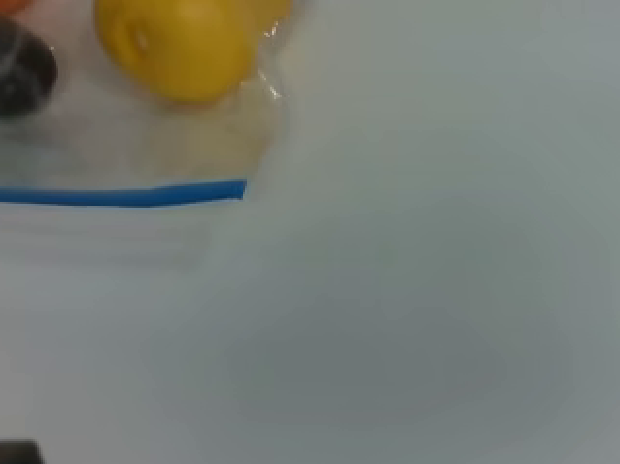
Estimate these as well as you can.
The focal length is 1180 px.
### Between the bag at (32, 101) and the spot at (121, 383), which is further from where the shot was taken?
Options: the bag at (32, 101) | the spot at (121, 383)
the bag at (32, 101)

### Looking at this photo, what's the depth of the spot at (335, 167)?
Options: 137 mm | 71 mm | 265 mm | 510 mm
510 mm

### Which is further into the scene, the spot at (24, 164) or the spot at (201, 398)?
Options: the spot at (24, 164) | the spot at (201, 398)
the spot at (24, 164)

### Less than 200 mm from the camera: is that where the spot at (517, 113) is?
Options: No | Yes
No

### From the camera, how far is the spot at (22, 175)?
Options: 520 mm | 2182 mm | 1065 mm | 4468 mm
520 mm

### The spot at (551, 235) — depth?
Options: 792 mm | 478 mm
478 mm

